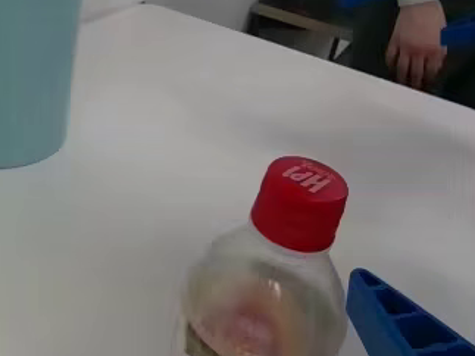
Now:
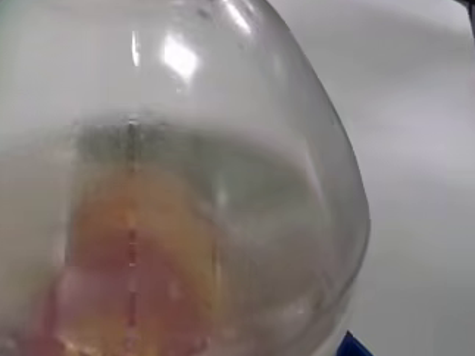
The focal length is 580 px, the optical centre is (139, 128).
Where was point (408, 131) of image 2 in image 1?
[413, 231]
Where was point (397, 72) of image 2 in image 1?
[416, 181]
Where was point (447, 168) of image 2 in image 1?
[437, 263]
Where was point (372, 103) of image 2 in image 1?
[389, 206]
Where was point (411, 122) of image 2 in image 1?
[417, 224]
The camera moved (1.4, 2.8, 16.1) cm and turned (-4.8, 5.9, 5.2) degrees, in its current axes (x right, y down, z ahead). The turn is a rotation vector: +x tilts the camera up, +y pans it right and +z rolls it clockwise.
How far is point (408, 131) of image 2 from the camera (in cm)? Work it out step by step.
Match in image 1: (413, 231)
Lens distortion: small
With the camera's turn undone = (413, 231) rotated by (4.8, -5.9, -5.2) degrees = (347, 157)
Parallax in x = 347 - 408 = -61 px
Pixels from centre = 347 - 139 = 208 px
Depth = (focal length · move right - pixels from centre · move ahead) / parallax = (580 · 1.4 - 208 · 16.1) / (-61) = (812 - 3348.8) / (-61) = -2536.8 / (-61) = 41.6 cm
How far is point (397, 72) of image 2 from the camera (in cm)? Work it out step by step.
Match in image 1: (416, 181)
Lens distortion: small
With the camera's turn undone = (416, 181) rotated by (4.8, -5.9, -5.2) degrees = (347, 110)
Parallax in x = 347 - 397 = -50 px
Pixels from centre = 347 - 139 = 208 px
Depth = (focal length · move right - pixels from centre · move ahead) / parallax = (580 · 1.4 - 208 · 16.1) / (-50) = (812 - 3348.8) / (-50) = -2536.8 / (-50) = 50.7 cm
